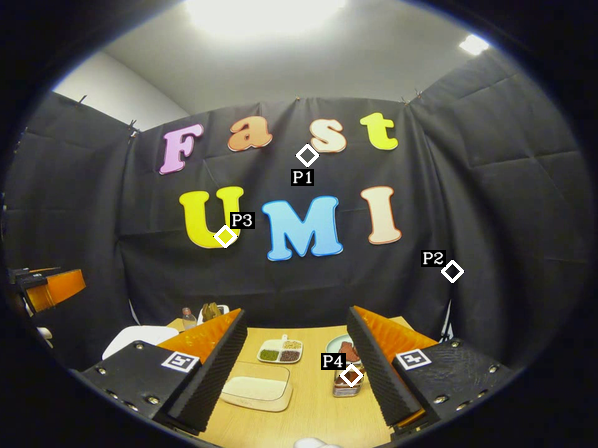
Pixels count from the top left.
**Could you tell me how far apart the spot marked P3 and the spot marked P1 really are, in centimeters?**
57.7 centimetres

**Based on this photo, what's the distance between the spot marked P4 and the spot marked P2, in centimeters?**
78.0 centimetres

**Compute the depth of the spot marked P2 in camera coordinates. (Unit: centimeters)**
76.1 centimetres

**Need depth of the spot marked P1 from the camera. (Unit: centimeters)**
91.2 centimetres

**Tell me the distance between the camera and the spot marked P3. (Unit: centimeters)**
85.6 centimetres

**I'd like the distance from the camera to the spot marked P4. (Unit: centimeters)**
34.5 centimetres

